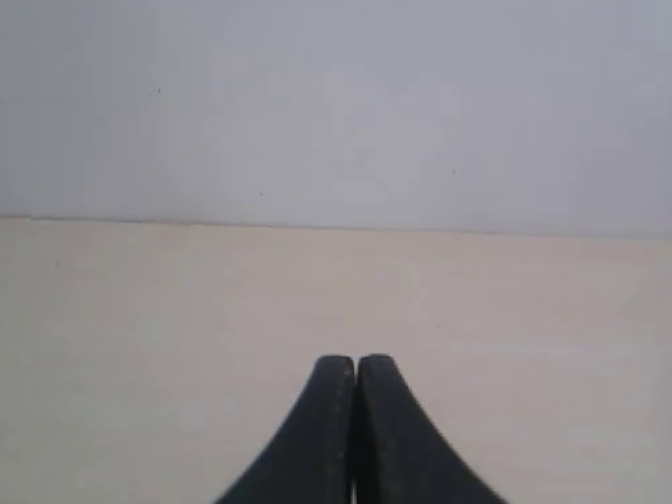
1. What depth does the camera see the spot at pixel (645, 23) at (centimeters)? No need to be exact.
56
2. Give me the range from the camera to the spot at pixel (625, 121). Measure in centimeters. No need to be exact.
63
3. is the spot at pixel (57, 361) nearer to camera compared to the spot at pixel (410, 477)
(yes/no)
No
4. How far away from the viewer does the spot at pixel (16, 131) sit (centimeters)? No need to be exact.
70
